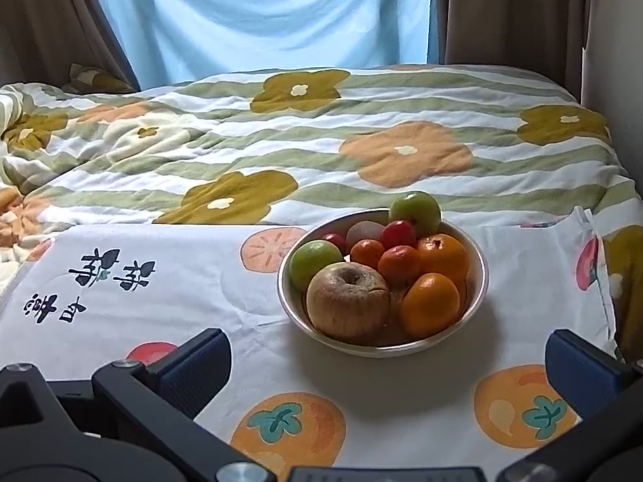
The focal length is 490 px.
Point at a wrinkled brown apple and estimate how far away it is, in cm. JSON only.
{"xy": [346, 301], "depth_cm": 39.2}
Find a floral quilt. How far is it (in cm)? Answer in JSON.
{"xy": [287, 146], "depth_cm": 112.5}
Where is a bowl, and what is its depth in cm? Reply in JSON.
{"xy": [291, 298], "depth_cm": 44.5}
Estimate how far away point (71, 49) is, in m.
1.623
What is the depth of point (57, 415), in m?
0.064
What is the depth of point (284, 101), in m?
1.332
